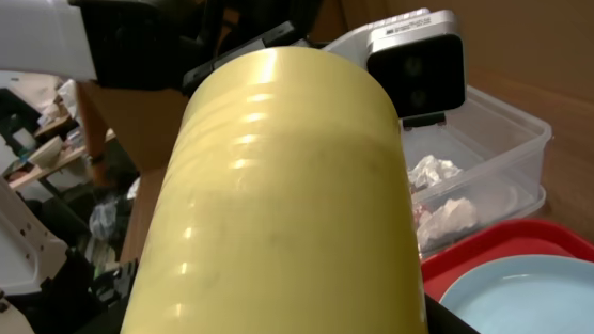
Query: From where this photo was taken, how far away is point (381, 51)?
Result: 16.4 cm
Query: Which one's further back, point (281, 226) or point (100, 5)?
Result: point (100, 5)
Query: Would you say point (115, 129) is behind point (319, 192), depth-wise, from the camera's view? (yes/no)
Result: yes
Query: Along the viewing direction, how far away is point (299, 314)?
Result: 6.0 cm
